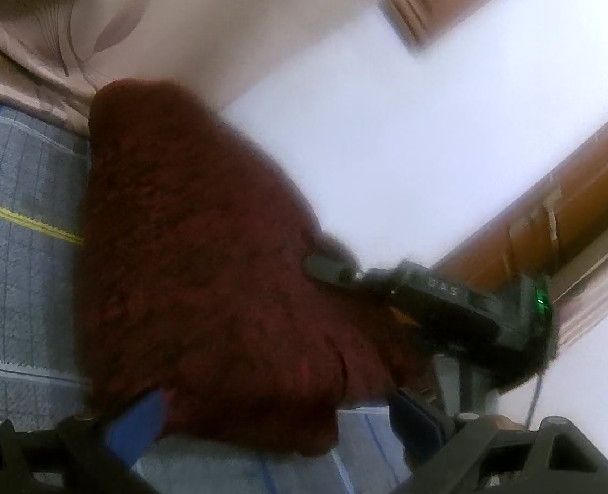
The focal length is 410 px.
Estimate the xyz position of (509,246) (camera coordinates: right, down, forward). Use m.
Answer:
(0.515, -0.014, 0.927)

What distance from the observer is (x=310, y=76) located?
0.49m

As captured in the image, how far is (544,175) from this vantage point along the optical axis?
2.582 ft

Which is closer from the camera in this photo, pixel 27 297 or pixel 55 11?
pixel 27 297

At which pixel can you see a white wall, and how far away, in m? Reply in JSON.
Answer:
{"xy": [391, 125], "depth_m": 0.588}

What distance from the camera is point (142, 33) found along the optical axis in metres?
0.36

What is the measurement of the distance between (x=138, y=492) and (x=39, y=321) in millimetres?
166

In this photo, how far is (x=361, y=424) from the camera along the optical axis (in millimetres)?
379

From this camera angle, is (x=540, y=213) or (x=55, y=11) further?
(x=540, y=213)

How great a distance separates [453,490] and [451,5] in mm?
578

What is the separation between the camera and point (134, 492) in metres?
0.06

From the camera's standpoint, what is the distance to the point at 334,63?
1.593 ft

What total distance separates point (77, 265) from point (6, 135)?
0.424ft

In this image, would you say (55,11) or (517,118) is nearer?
(55,11)

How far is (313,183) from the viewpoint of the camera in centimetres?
61.8

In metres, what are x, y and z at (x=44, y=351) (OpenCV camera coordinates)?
(-0.134, 0.051, 0.173)

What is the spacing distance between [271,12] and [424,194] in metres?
0.45

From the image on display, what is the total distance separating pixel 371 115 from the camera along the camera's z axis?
0.56 meters
